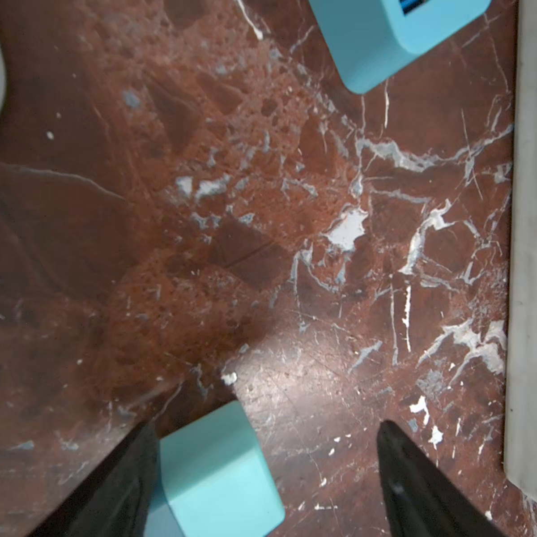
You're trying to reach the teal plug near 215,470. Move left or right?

left

